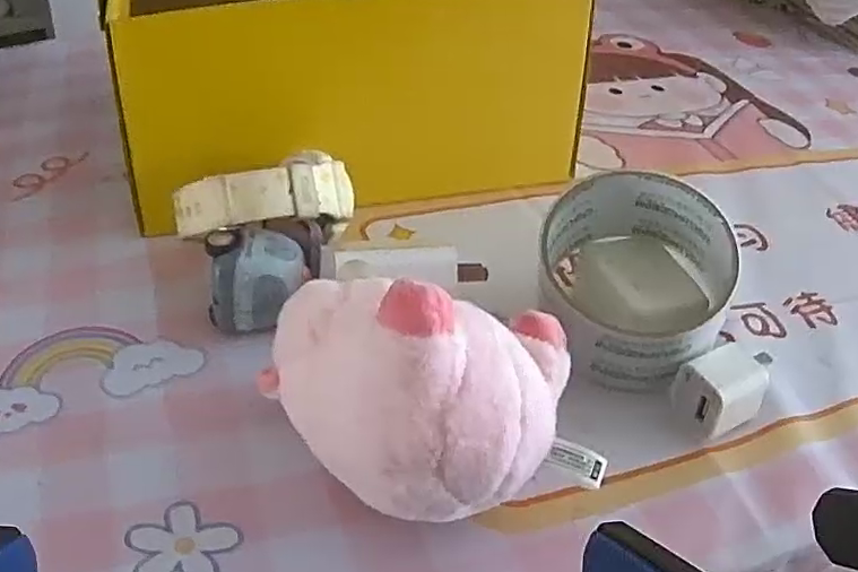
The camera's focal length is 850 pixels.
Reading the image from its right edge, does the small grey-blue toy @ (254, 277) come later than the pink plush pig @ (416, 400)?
yes

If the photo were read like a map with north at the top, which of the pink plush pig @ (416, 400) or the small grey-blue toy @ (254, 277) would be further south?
the pink plush pig

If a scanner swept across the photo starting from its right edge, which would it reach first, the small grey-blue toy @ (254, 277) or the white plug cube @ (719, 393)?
the white plug cube

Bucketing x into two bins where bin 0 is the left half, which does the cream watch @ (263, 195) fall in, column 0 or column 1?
column 0

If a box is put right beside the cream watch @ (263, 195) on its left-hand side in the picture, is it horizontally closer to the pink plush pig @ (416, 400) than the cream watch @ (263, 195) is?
no

